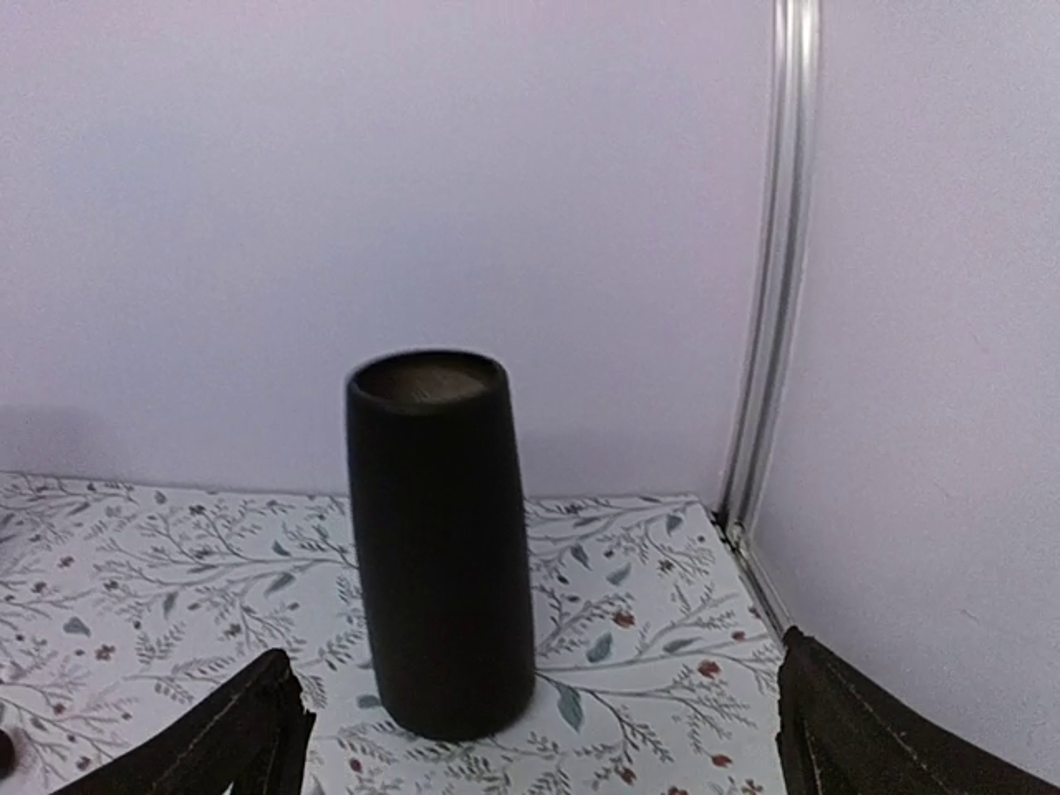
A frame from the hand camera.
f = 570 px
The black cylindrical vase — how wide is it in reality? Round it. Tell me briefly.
0.08 metres wide.
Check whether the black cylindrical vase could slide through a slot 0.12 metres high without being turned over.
No.
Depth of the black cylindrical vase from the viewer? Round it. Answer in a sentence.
It's roughly 0.22 metres from the lens.
